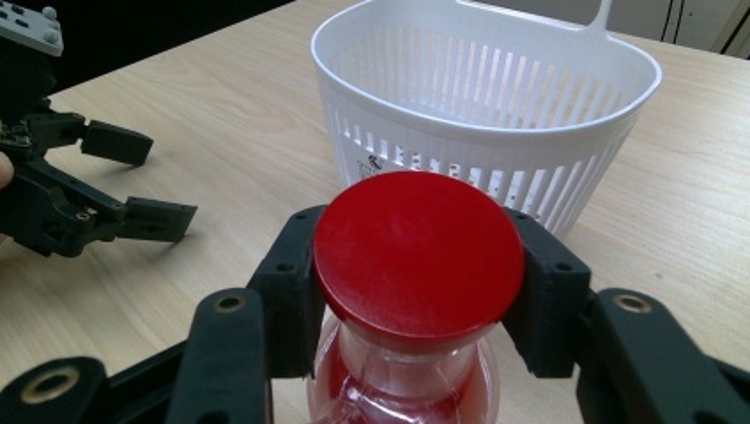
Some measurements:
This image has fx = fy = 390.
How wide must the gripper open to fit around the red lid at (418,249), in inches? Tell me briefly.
To grasp the red lid at (418,249), the gripper must open about 1.5 in.
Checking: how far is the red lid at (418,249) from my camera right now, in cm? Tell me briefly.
Relative to the camera, the red lid at (418,249) sits at a depth of 7.3 cm.
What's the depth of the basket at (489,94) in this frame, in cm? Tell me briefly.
Measured from the camera, the basket at (489,94) is 23.8 cm away.
